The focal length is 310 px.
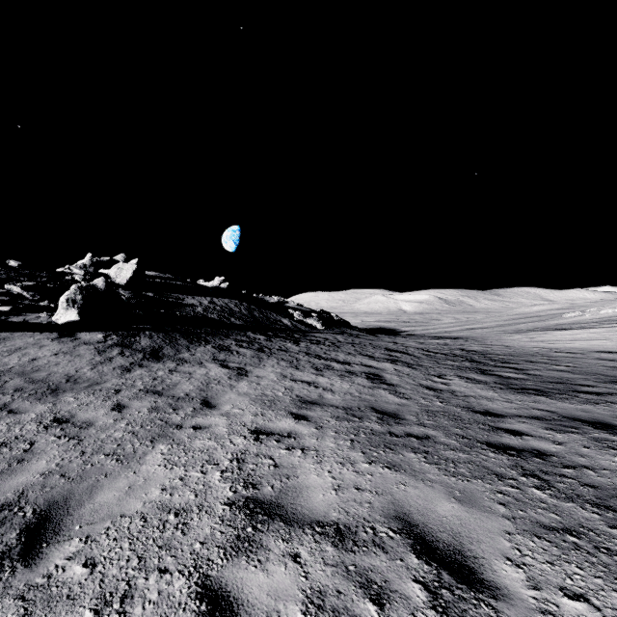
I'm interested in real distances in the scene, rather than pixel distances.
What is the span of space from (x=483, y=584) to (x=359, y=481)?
168 centimetres

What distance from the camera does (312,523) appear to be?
3.27 meters

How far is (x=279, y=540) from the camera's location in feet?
10.1

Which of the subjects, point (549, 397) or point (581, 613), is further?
point (549, 397)

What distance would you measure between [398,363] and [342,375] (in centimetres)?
368

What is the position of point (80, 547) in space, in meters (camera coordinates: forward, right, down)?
(3.10, -2.29, 2.40)

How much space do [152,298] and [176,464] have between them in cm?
2306

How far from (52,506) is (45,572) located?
1.15 meters

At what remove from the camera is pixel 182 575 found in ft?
8.93

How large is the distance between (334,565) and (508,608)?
4.40ft

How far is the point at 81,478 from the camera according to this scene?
4.30 m

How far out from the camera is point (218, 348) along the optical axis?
14.5 meters

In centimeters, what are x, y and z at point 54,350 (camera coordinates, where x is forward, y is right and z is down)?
(1085, -894, 148)

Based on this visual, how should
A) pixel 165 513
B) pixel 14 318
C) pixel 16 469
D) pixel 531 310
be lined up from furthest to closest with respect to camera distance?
1. pixel 531 310
2. pixel 14 318
3. pixel 16 469
4. pixel 165 513

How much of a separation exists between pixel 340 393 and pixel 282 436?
3.31 metres

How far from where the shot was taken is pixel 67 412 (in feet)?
21.7

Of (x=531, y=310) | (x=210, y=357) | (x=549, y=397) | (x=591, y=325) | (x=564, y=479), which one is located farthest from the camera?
(x=531, y=310)

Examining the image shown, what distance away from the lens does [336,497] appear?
145 inches

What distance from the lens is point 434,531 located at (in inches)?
121

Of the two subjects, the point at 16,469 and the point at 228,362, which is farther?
the point at 228,362

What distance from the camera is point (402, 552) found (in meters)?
2.85

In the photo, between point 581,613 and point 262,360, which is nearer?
point 581,613

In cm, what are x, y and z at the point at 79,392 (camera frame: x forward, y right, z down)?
(788, -585, 216)
